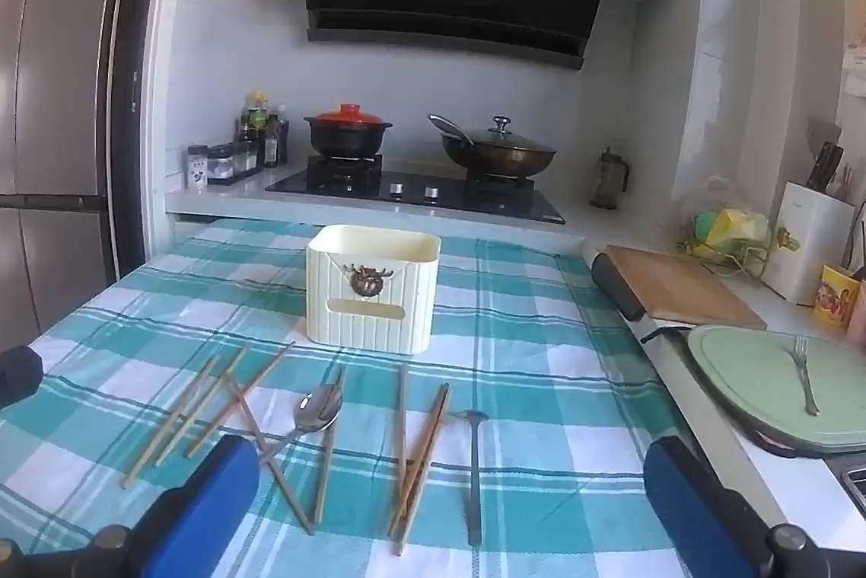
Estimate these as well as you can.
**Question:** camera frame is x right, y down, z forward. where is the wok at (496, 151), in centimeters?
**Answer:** [11.7, -36.6, 112.1]

